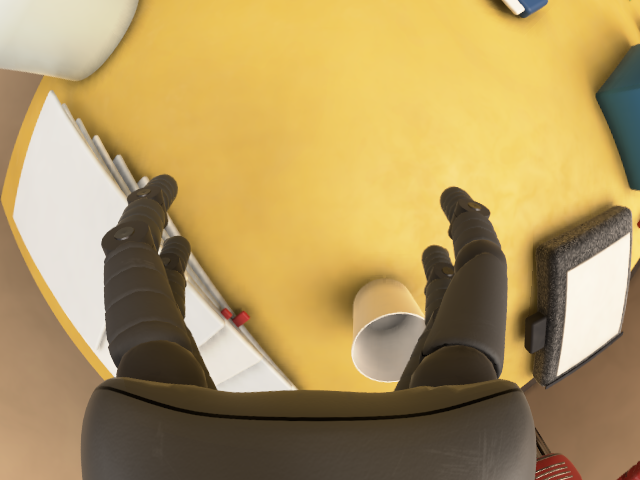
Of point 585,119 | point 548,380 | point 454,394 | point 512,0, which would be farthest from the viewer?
point 548,380

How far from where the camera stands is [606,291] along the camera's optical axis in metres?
0.284

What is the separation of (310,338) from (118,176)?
15.50 inches

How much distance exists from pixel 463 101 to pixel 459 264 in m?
0.338

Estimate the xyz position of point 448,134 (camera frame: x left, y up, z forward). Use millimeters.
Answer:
(-173, 142, 320)

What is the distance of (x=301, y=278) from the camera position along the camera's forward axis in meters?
0.382

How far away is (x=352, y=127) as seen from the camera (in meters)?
0.330

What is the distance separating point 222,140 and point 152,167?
0.433ft

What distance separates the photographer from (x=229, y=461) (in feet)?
0.074

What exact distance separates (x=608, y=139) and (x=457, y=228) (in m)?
0.557

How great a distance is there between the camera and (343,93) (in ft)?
1.050

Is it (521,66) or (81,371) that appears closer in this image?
(521,66)

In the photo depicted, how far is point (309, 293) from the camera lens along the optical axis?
38.7 centimetres

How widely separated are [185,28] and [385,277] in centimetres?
50.5

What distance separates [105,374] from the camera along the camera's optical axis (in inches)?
19.62

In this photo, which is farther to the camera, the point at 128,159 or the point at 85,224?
the point at 128,159

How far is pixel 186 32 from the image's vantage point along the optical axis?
1.011 feet

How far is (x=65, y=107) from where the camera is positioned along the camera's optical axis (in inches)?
11.29

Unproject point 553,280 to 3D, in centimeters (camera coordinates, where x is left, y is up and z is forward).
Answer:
(-35.2, -6.1, 30.0)

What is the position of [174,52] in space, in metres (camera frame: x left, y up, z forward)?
(0.233, 0.300, 0.317)

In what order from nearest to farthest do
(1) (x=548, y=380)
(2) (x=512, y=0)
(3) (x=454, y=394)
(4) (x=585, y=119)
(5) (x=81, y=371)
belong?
(3) (x=454, y=394)
(2) (x=512, y=0)
(4) (x=585, y=119)
(1) (x=548, y=380)
(5) (x=81, y=371)

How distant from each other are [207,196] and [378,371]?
1.078 feet

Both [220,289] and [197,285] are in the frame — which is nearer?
[197,285]
